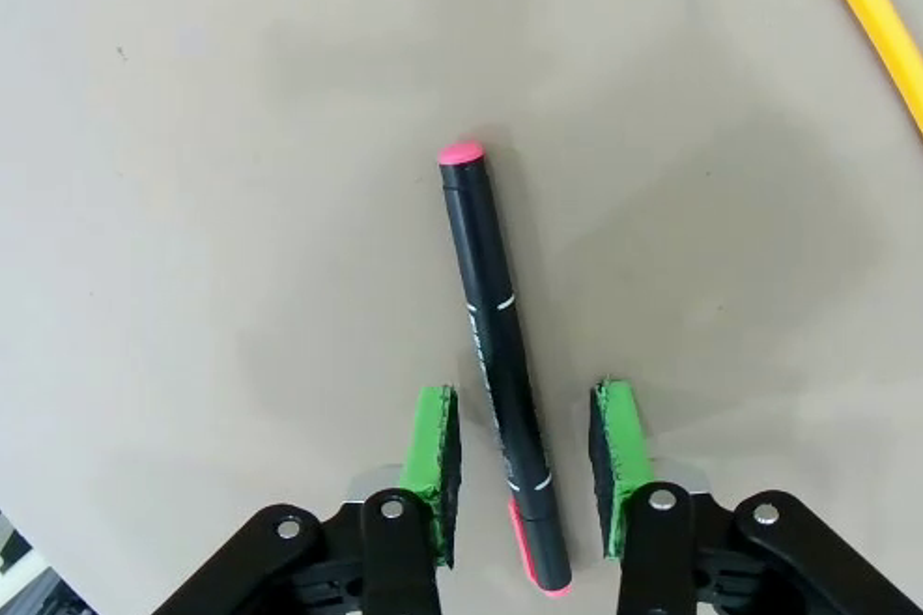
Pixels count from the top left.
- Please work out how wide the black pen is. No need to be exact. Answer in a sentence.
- I'd say 1cm.
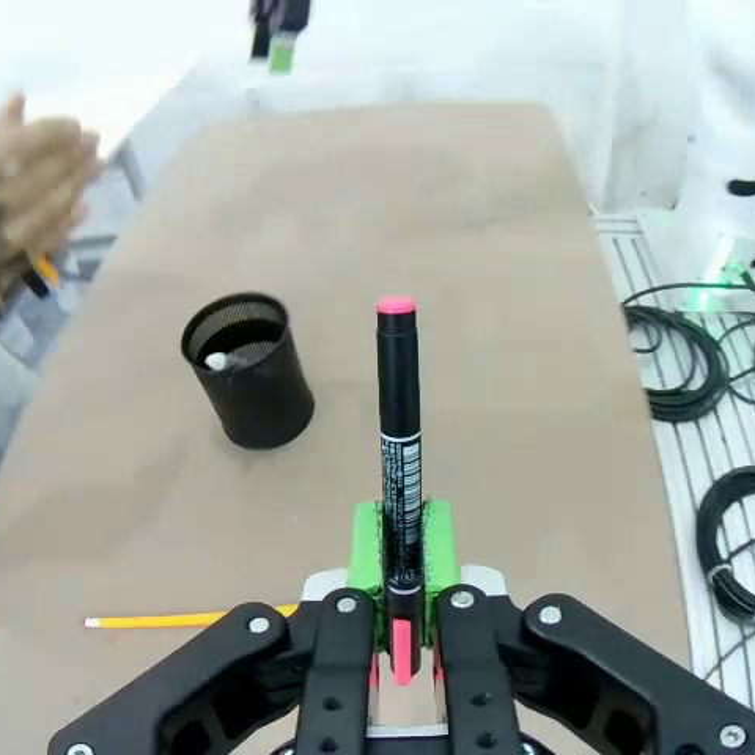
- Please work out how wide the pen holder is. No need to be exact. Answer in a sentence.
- I'd say 7cm.
